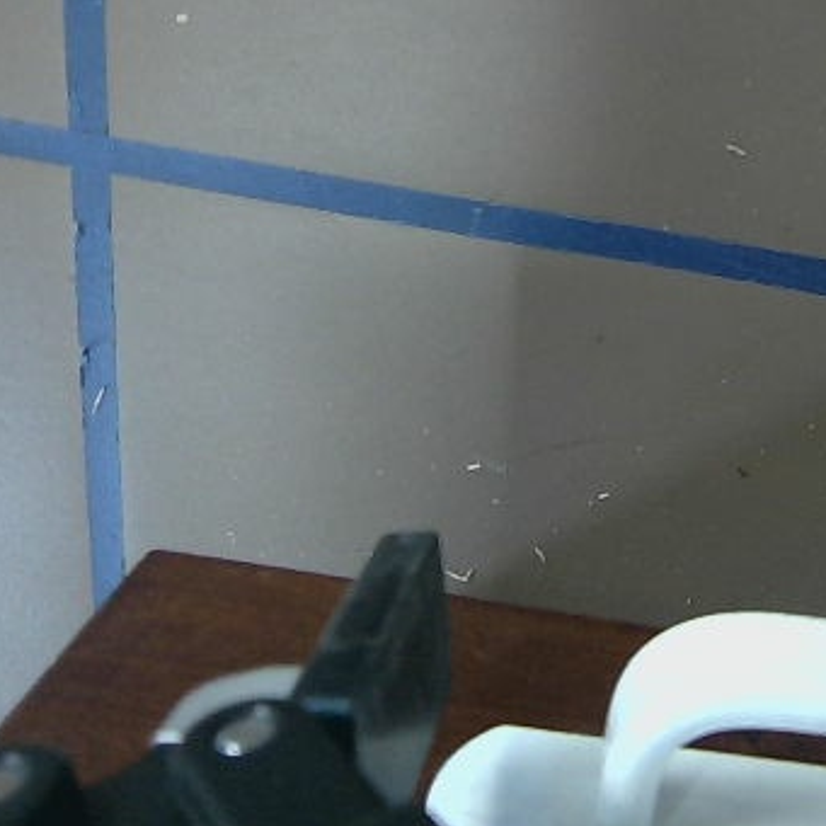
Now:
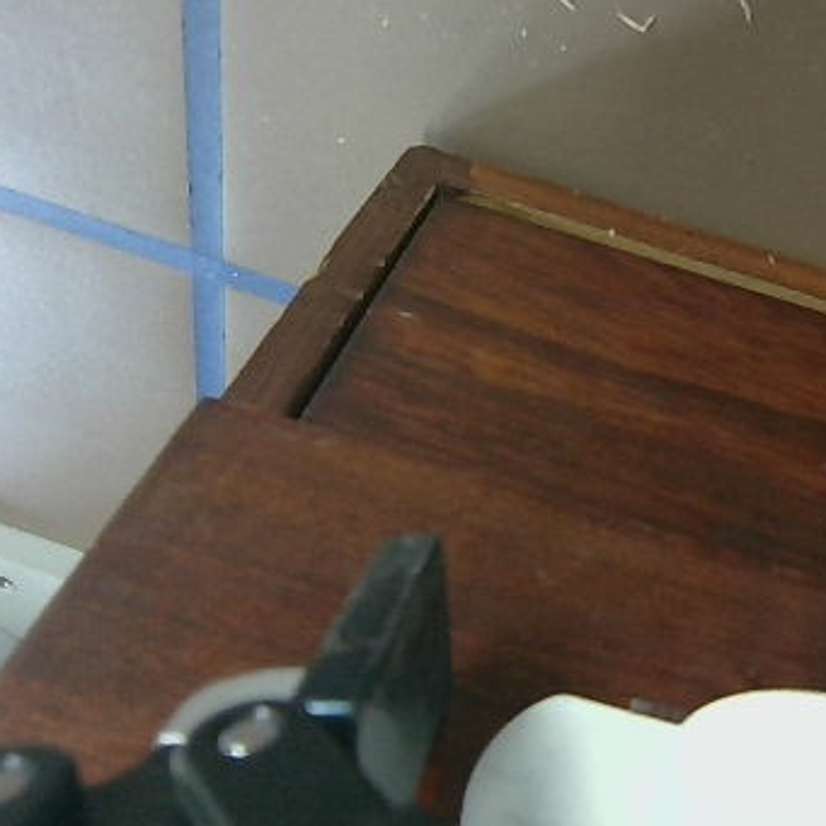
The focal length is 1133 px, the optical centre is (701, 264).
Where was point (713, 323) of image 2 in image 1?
hidden
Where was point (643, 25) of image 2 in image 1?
[464, 576]
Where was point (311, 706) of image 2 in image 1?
on the gripper
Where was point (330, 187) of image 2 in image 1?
hidden
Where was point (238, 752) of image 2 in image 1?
on the gripper
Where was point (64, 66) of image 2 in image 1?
out of view
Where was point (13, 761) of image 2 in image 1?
on the gripper
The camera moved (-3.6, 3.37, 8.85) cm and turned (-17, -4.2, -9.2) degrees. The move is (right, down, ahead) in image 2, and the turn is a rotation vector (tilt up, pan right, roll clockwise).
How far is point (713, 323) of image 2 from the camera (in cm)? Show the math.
Same point in image 1: hidden, so can't triangulate
Depth ≈ 26.2 cm
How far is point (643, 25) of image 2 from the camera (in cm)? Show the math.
Same point in image 1: (464, 576)
Lens distortion: small
Corrected for the turn = (464, 576) rotated by (17, 4.2, 9.2) degrees = (537, 199)
Disparity in y = 199 - 25 = 174 px
Pixels from centre = 199 - 264 = -65 px
Depth = (focal length · move down - pixels from centre · move ahead) / disparity = (1133 · 3.37 - (-65) · 8.85) / 174 = (3818.21 - (-575.25)) / 174 = 4393.46 / 174 = 25.2 cm
